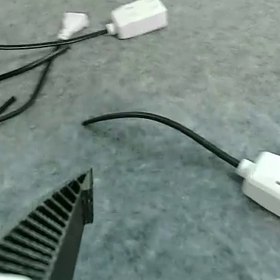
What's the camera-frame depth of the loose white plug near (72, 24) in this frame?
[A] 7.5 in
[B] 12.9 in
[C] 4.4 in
B
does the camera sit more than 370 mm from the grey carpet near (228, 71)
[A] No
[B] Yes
A
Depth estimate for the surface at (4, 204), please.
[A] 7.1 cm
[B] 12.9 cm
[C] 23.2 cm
C
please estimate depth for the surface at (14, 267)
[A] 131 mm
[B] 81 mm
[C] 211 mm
B
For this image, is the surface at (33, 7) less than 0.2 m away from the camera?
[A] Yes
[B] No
B
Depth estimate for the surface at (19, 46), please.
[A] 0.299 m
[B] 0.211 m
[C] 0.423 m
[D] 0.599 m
A
